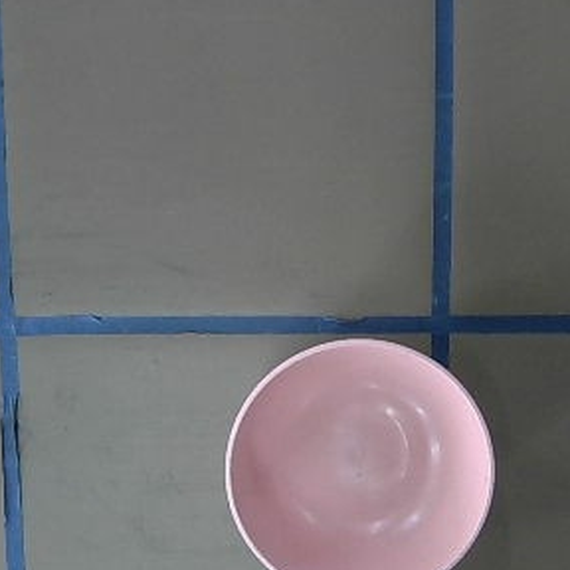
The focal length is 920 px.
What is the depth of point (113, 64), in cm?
48.8
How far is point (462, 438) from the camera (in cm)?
47.2
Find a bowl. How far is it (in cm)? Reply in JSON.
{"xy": [357, 466], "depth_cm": 50.4}
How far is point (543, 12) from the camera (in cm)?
48.0
